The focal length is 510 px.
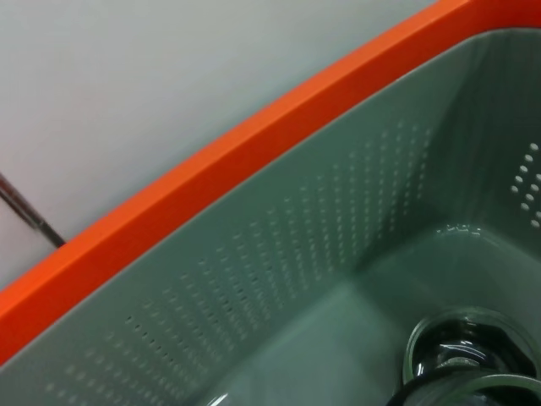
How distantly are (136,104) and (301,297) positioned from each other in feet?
0.573

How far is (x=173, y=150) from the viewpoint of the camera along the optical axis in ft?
0.828

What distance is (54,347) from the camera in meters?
0.208

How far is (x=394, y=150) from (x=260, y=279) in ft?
0.331

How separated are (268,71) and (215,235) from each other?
0.090 m

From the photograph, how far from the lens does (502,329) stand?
1.003ft

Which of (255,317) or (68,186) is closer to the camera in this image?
(68,186)

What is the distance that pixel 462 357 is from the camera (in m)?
0.315

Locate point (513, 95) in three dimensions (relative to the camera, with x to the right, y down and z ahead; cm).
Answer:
(12.7, -5.7, 26.6)

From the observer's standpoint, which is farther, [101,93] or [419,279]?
[419,279]

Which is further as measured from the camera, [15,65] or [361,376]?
[361,376]

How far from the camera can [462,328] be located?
316 mm

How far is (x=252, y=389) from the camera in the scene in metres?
0.333

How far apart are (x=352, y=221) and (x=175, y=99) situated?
0.431ft

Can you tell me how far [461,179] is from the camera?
1.088ft

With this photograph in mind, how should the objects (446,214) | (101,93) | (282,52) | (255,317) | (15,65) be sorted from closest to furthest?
1. (15,65)
2. (101,93)
3. (282,52)
4. (255,317)
5. (446,214)

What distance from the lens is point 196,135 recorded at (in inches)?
10.06

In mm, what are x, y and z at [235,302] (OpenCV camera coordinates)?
(-16, 53, 283)

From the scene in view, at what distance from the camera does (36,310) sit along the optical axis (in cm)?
18.7

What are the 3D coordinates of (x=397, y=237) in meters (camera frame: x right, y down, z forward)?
(0.093, 0.022, 0.360)

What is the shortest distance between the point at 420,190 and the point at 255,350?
15.0 cm

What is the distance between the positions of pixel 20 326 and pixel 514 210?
11.29 inches

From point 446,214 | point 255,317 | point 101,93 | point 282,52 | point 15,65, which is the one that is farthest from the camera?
point 446,214
